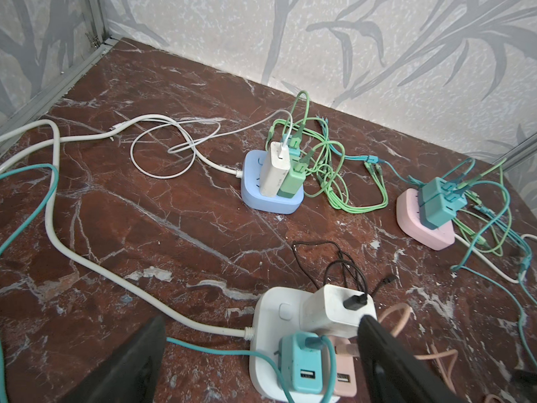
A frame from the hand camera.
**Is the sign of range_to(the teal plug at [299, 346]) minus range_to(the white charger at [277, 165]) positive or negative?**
negative

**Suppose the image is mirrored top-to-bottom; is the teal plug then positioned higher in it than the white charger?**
yes

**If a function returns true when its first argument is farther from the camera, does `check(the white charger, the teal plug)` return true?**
yes

